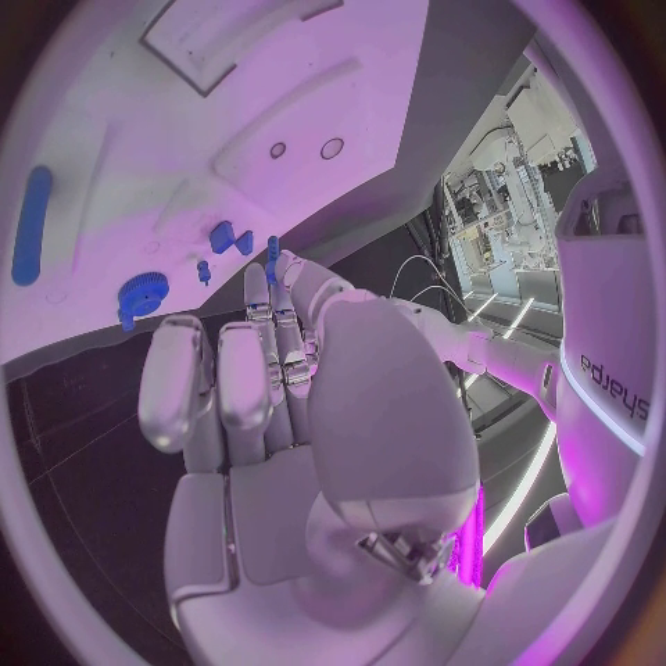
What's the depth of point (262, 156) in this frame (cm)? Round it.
11 cm.

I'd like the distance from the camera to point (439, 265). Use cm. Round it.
60 cm.

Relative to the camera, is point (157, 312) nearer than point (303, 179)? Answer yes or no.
No.

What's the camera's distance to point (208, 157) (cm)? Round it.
9 cm.

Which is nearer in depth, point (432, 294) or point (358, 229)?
Point (358, 229).

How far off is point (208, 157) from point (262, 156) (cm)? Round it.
4 cm.

